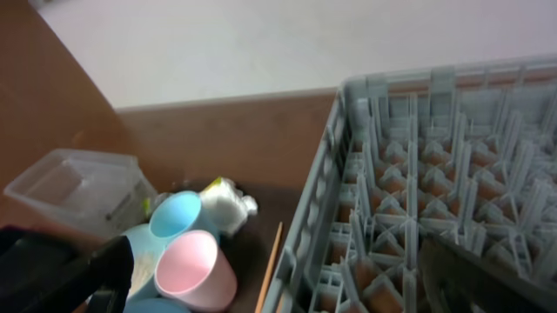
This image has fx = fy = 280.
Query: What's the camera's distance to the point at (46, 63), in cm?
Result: It's 84.9cm away.
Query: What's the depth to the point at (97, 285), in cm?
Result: Its depth is about 7.5cm.
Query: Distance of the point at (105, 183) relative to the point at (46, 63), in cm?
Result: About 49.4cm, straight-line.
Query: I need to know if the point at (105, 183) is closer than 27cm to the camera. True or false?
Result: False
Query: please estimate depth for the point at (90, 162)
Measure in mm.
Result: About 610mm from the camera.
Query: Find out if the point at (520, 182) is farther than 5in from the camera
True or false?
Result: True
